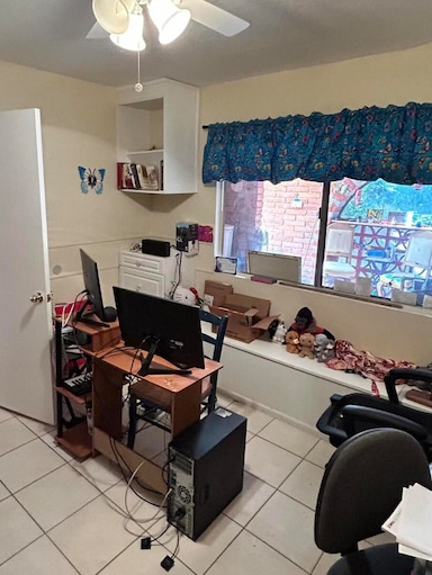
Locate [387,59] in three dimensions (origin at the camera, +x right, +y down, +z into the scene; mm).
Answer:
(1062, -1455, 2431)

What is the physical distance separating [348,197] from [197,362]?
1.76 m

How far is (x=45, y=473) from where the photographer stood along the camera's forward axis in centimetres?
216

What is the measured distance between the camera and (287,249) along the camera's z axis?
3.17 metres

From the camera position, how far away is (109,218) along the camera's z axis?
3525 millimetres

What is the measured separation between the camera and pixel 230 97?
311 cm

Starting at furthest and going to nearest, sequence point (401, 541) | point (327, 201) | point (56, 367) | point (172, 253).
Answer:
point (172, 253), point (327, 201), point (56, 367), point (401, 541)

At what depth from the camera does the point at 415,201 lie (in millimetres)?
2598

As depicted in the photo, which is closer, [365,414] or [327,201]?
[365,414]

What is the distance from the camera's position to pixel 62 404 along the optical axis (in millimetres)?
2454

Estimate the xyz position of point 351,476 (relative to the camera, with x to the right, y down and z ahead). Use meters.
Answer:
(0.39, 0.56, 1.19)

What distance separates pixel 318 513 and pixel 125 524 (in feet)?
3.79

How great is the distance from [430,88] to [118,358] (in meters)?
2.44

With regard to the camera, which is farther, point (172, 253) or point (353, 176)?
point (172, 253)

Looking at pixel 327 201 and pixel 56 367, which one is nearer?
pixel 56 367

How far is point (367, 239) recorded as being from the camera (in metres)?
2.81

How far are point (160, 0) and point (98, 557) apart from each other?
2278mm

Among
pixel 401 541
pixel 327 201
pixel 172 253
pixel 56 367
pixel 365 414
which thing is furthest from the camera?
pixel 172 253

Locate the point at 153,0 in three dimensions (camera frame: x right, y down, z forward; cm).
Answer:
(-22, -97, 120)

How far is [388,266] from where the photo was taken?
9.07 feet

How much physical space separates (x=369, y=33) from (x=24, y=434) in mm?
3260

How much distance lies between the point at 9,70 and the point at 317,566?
356 centimetres

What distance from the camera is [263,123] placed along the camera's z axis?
2925mm
